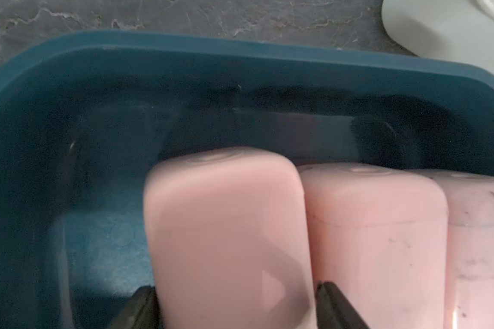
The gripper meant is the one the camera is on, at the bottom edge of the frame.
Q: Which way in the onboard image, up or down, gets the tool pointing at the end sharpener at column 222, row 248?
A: Up
